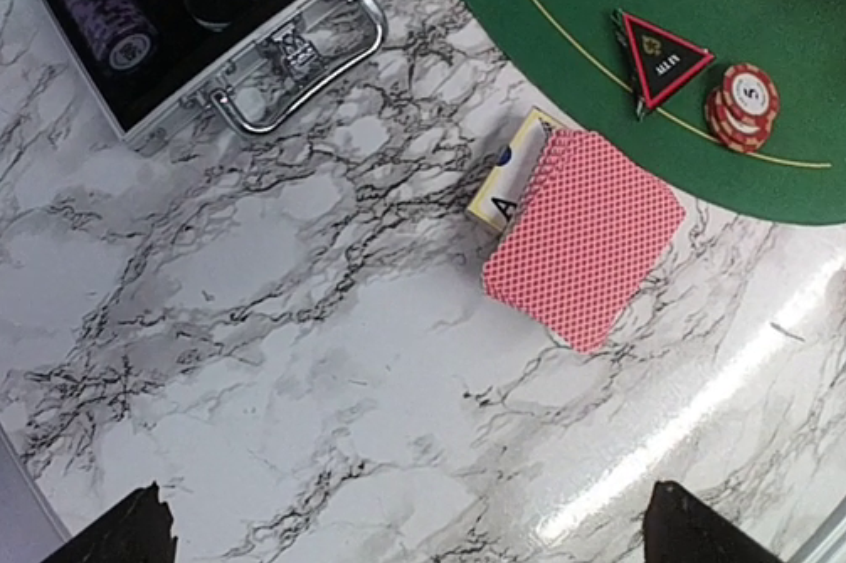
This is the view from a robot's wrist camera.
Measure the gap from the fingertips to the triangular marker. Roughly is fine.
0.29 m
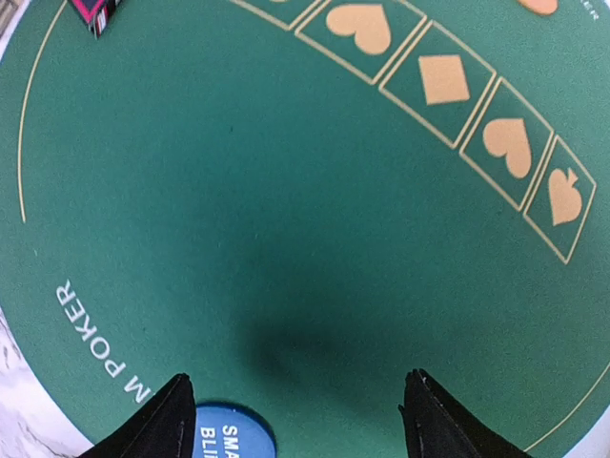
Measure the gap from the fingertips to the blue disc at x=233, y=436. Roughly is fine.
0.05 m
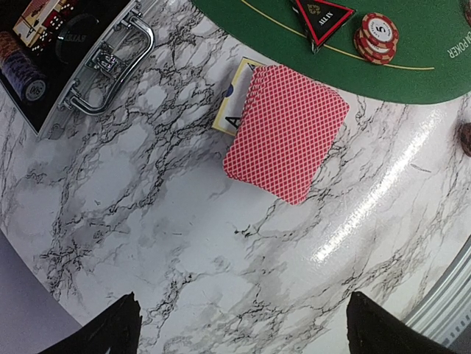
Measure the gap from the fingertips to the open black case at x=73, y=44. Roughly is fine.
0.29 m
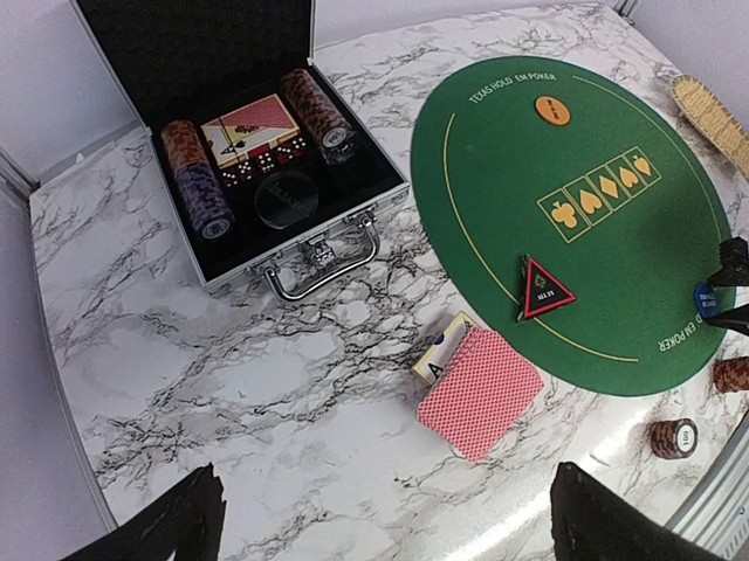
Measure the gap from the fingertips to the black metal-edged case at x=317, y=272. Roughly is fine.
0.27 m
